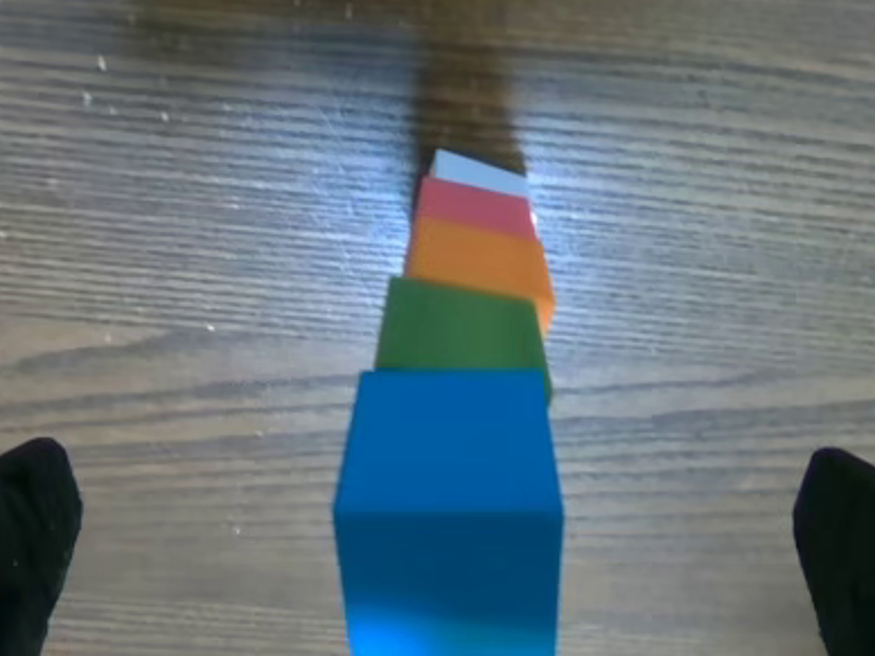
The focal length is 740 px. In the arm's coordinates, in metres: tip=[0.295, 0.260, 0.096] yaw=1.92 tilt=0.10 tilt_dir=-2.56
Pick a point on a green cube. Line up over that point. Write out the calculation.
Green cube: at (452, 328)
Spot straight below the gripper: (434, 484)
Gap right in the picture ~ 0.002 m
Gap up in the picture ~ 0.010 m
Picture right, in the arm's axes = (cos(yaw), sin(yaw)) = (cos(1.92), sin(1.92)) = (-0.342, 0.940)
Picture up, in the arm's axes = (-sin(yaw), cos(yaw)) = (-0.940, -0.342)
Move = gap right * picture right + gap up * picture up = 0.002 * (-0.342, 0.940) + 0.010 * (-0.940, -0.342) = (-0.010, -0.002) m
New position = tip + move = (0.295, 0.260) + (-0.010, -0.002) = (0.285, 0.258) m
Distance to move = sqrt((-0.010)**2 + (-0.002)**2) = 0.010 m
Already lined up (within 0.02 m)? 0.010 < 0.02, so yes
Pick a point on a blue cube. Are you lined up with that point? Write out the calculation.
Blue cube: at (422, 612)
Spot straight below the gripper: (434, 484)
Gap right in the picture ~ -0.001 m
Gap up in the picture ~ -0.007 m
Picture right, in the arm's axes = (cos(yaw), sin(yaw)) = (cos(1.92), sin(1.92)) = (-0.342, 0.940)
Picture up, in the arm's axes = (-sin(yaw), cos(yaw)) = (-0.940, -0.342)
Move = gap right * picture right + gap up * picture up = -0.001 * (-0.342, 0.940) + (-0.007) * (-0.940, -0.342) = (0.007, 0.001) m
New position = tip + move = (0.295, 0.260) + (0.007, 0.001) = (0.302, 0.261) m
Distance to move = sqrt(0.007**2 + 0.001**2) = 0.007 m
Lined up (within 0.02 m)? 0.007 < 0.02, so yes
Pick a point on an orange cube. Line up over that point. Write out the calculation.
Orange cube: at (467, 258)
Spot straight below the gripper: (434, 484)
Gap right in the picture ~ 0.004 m
Gap up in the picture ~ 0.013 m
Picture right, in the arm's axes = (cos(yaw), sin(yaw)) = (cos(1.92), sin(1.92)) = (-0.342, 0.940)
Picture up, in the arm's axes = (-sin(yaw), cos(yaw)) = (-0.940, -0.342)
Move = gap right * picture right + gap up * picture up = 0.004 * (-0.342, 0.940) + 0.013 * (-0.940, -0.342) = (-0.014, -0.001) m
New position = tip + move = (0.295, 0.260) + (-0.014, -0.001) = (0.281, 0.259) m
Distance to move = sqrt((-0.014)**2 + (-0.001)**2) = 0.014 m
Already lined up (within 0.02 m)? 0.014 < 0.02, so yes
